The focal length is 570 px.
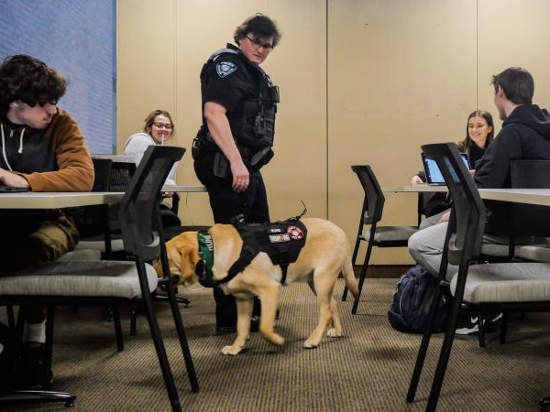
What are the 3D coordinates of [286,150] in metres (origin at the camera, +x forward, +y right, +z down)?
(4.60, 0.09, -0.44)

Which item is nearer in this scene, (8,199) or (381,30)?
(8,199)

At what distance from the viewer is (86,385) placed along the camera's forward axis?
201cm

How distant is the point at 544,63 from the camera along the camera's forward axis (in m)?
4.62

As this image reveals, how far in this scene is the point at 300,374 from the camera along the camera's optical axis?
2115 millimetres

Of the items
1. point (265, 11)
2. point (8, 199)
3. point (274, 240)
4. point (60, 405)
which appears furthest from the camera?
point (265, 11)

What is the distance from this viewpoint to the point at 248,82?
2.62 metres

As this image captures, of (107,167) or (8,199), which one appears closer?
(8,199)

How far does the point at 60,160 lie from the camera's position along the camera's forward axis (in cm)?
197

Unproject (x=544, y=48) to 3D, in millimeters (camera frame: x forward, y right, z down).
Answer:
(4622, 2210, -1295)

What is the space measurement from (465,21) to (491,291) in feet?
12.2

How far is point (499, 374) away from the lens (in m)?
2.09

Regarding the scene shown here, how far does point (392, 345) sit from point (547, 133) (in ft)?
3.79

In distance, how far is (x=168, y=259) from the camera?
213 cm

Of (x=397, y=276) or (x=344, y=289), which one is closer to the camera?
(x=344, y=289)

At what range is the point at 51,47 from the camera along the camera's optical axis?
361 cm

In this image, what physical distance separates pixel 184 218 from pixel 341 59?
178 centimetres

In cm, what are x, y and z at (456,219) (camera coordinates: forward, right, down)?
(164, 53, 4)

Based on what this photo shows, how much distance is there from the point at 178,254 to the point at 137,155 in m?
1.79

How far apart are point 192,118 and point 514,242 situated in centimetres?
290

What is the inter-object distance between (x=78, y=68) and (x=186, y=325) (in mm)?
2131

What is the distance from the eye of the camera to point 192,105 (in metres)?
4.60

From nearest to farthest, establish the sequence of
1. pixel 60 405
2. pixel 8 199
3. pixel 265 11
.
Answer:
1. pixel 8 199
2. pixel 60 405
3. pixel 265 11
